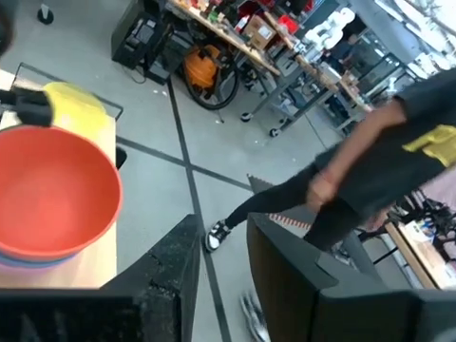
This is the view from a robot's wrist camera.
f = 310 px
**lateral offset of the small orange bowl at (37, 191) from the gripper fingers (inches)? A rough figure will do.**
Laterally, the small orange bowl lies away from the gripper tips by 7 in to the left.

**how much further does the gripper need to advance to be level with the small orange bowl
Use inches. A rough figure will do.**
For the fingertips to be even with the small orange bowl, the arm must advance 9 in.

